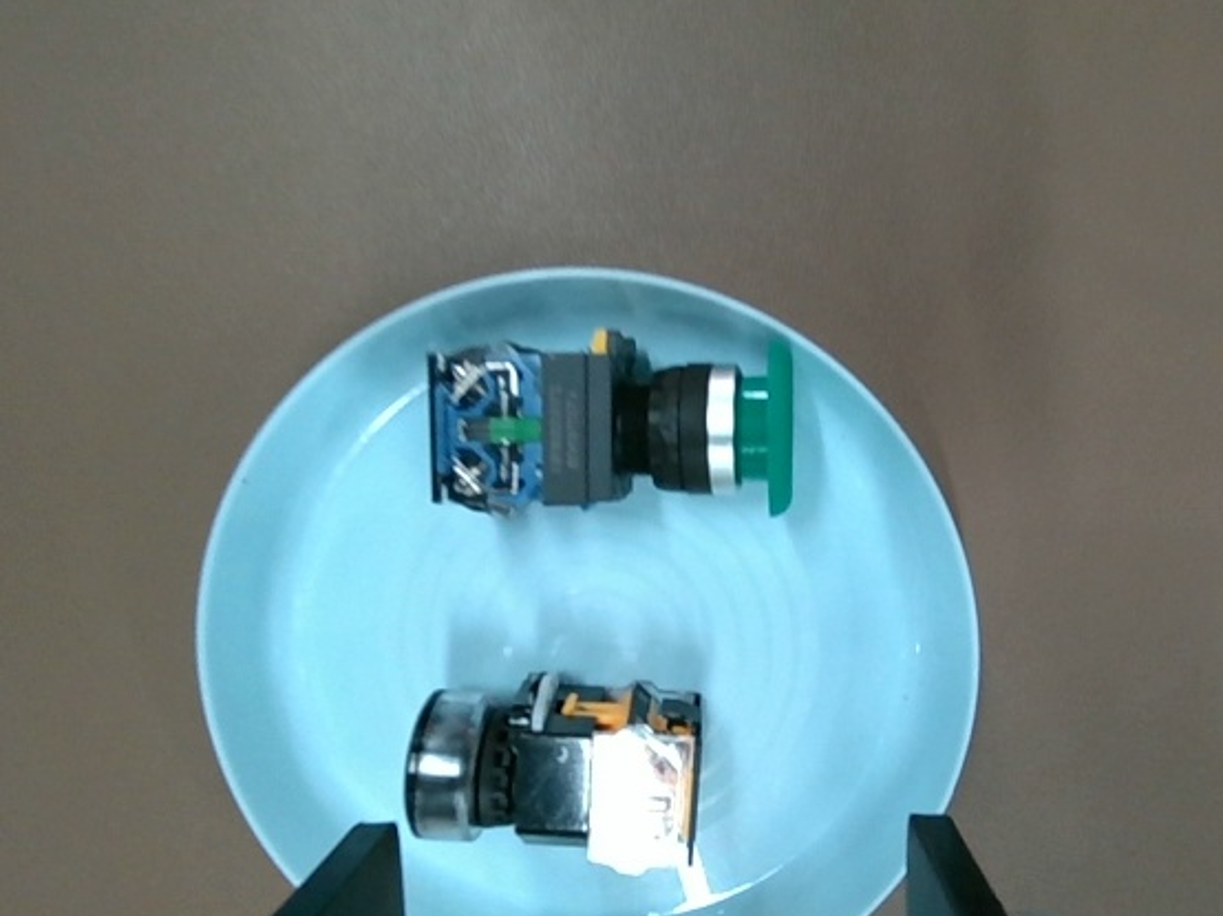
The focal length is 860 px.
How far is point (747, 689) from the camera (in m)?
0.219
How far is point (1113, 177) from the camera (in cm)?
19.9
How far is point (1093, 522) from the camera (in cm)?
21.1
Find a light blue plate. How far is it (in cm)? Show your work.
Pixel: (817, 623)
Endpoints: (290, 396), (891, 889)
Size in the image = √((891 - 290)² + (889 - 396)²) = 777 px
True size ≈ 18.4 cm
Depth = focal length × true size / size in the image = 860 × 18.4 / 777 = 20.4 cm
